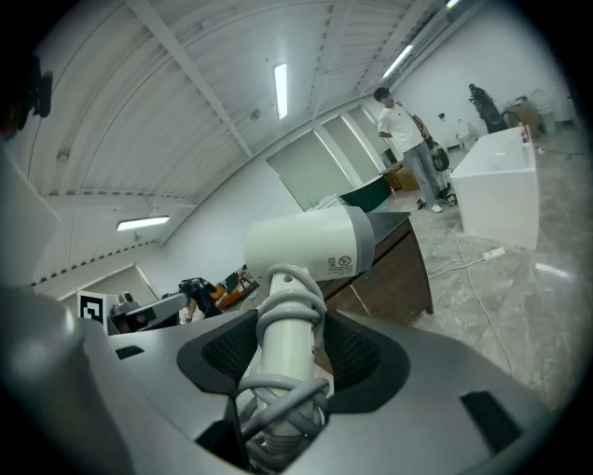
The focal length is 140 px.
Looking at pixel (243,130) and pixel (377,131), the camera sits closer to pixel (243,130).
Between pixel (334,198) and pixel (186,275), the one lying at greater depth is pixel (186,275).
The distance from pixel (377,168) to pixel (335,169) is 3.9 feet.
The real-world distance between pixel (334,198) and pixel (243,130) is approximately 7.2 feet.
